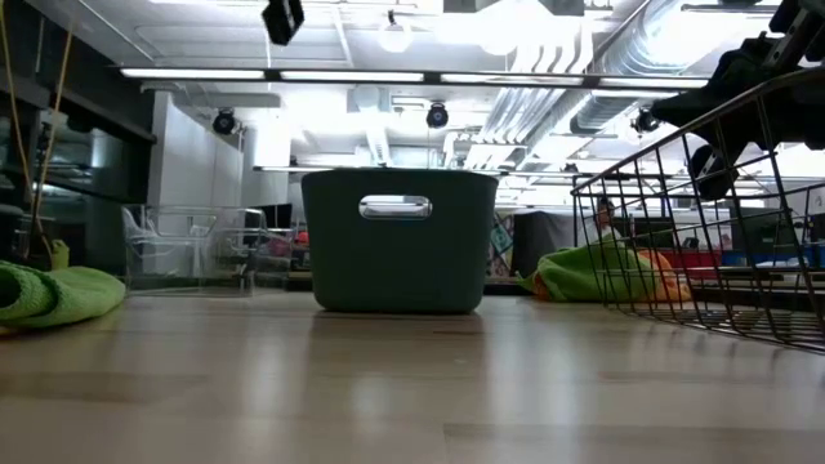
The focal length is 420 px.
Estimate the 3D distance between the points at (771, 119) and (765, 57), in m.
0.063
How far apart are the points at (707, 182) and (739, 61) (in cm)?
12.2
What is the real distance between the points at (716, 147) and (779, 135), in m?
0.045
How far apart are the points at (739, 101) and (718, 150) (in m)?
0.055
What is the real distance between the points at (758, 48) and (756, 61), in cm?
1.4
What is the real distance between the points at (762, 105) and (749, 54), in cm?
8.9
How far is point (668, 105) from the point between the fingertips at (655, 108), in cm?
1.0
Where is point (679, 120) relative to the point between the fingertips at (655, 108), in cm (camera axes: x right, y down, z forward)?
1.8, 1.3, -0.7
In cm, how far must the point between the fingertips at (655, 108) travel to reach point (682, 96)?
2.4
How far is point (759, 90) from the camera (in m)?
0.341
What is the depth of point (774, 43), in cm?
37.8
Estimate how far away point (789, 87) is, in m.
0.337
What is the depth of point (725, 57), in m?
0.417
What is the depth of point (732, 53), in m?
0.409
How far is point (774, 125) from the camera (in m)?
0.365
